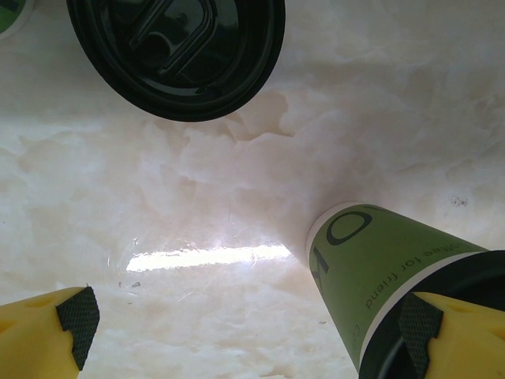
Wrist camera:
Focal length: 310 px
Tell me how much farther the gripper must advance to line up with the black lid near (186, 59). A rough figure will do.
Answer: 9 centimeters
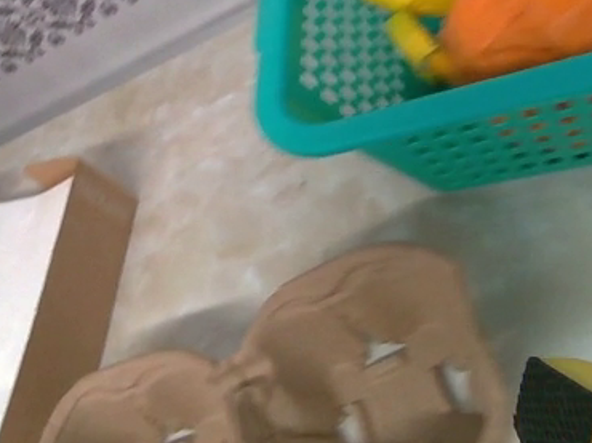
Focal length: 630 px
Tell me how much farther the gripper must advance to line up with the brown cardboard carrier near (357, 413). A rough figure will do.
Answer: 13 centimeters
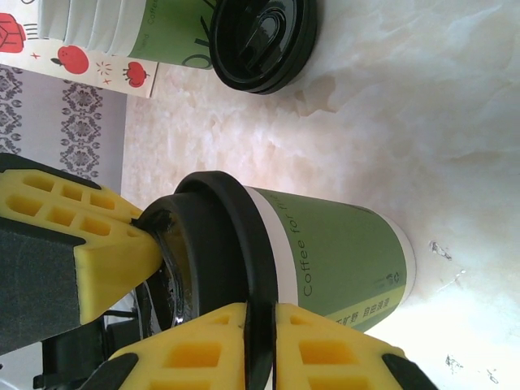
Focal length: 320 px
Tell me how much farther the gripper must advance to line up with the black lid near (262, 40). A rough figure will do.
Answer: 20 centimeters
